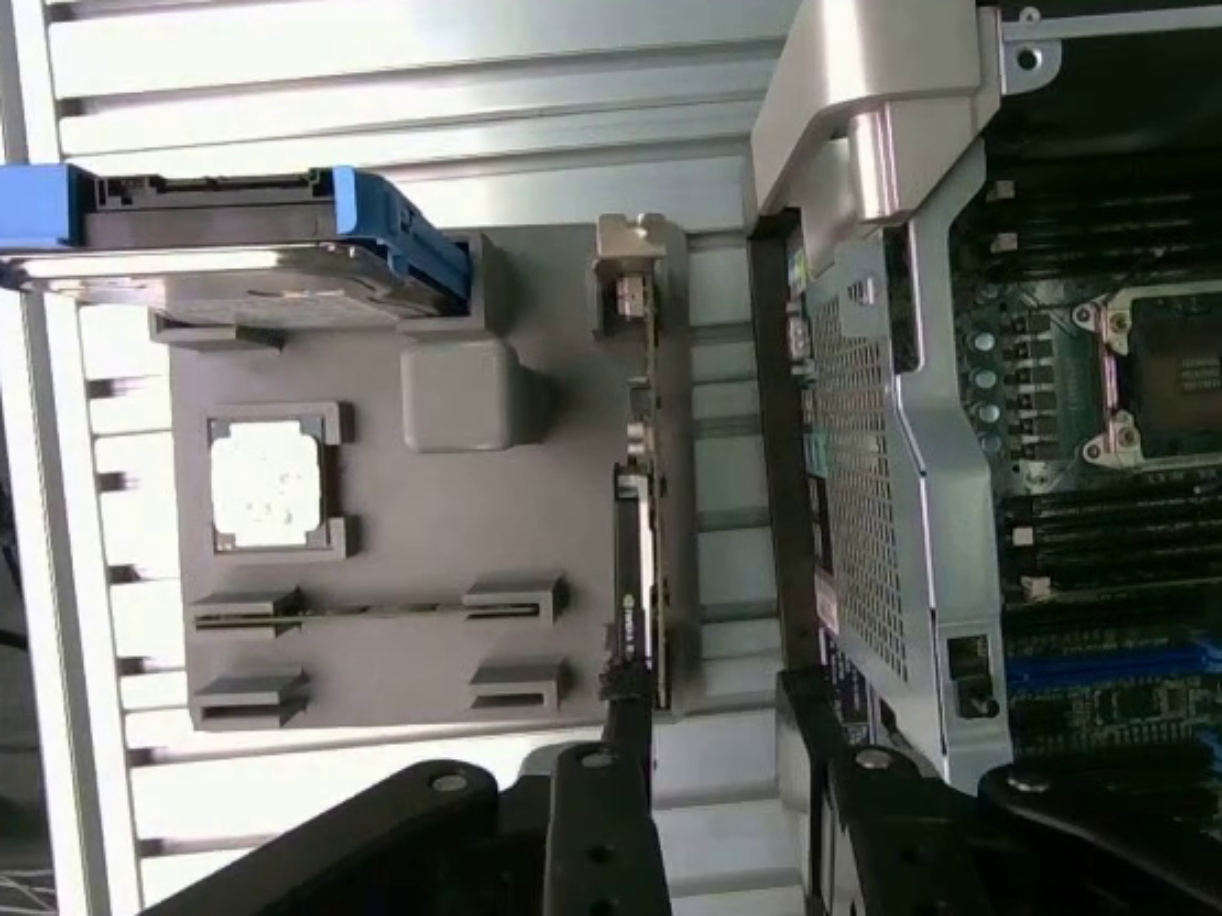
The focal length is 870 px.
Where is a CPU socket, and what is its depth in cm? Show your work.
Location: (1203, 360)
Edges: (1188, 286), (1200, 464)
Apparent span = sqrt((1200 - 1188)**2 + (464 - 286)**2) = 178 px
Real span ~ 7.3 cm
Depth = focal length * real span / apparent span = 870 * 7.3 / 178 = 35.7 cm
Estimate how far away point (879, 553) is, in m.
0.249
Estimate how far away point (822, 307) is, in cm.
29.8
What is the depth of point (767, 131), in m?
0.279
